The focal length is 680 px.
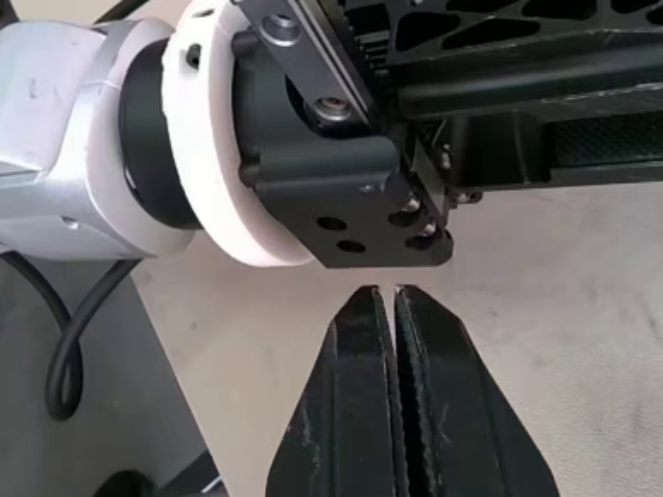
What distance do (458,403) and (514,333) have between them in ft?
0.513

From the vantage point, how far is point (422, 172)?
122 millimetres

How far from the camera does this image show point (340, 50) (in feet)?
0.332

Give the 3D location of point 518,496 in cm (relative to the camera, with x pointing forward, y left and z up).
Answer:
(6.6, -1.8, -2.3)

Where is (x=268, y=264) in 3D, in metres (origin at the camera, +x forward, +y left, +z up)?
(0.141, 0.013, -0.003)

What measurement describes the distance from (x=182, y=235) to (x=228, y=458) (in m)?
0.107

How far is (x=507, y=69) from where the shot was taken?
10.3cm

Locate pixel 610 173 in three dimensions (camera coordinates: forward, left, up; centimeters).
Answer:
(12.9, -5.3, 1.4)

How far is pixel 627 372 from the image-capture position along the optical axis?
210 millimetres

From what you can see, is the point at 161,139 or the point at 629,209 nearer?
the point at 161,139

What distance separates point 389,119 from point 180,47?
0.139 feet

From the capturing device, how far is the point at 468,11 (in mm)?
113

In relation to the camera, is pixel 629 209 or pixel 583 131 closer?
pixel 583 131

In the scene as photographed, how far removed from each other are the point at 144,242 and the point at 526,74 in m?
0.091

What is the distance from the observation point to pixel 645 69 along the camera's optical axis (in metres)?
0.095

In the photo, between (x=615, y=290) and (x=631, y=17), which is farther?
(x=615, y=290)

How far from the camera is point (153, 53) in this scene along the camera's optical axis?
14.5 cm

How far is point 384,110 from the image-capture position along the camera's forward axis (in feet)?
0.367

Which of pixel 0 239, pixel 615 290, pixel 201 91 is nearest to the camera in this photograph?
pixel 201 91

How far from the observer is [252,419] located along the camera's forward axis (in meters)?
0.240

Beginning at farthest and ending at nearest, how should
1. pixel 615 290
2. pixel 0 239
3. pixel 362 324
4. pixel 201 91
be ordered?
pixel 615 290, pixel 0 239, pixel 201 91, pixel 362 324

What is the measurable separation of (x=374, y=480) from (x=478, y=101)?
0.208ft
